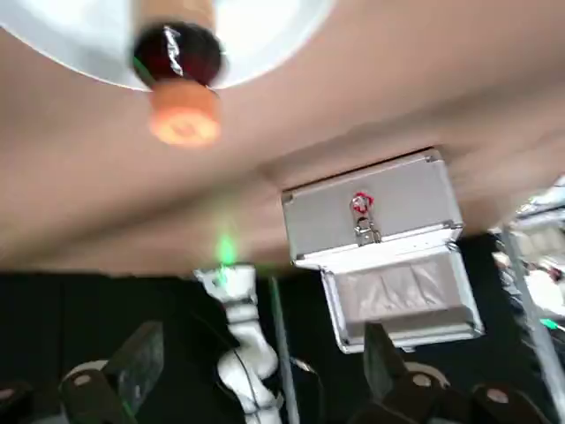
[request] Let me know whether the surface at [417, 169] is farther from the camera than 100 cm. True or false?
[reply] false
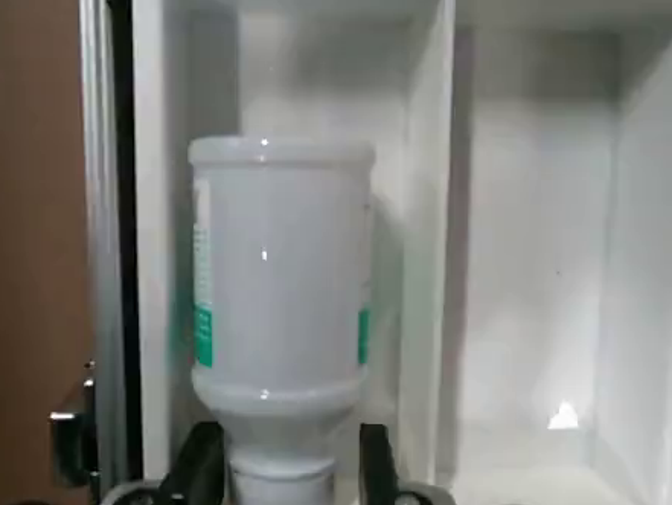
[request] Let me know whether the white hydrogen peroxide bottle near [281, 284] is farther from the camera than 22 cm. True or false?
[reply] false
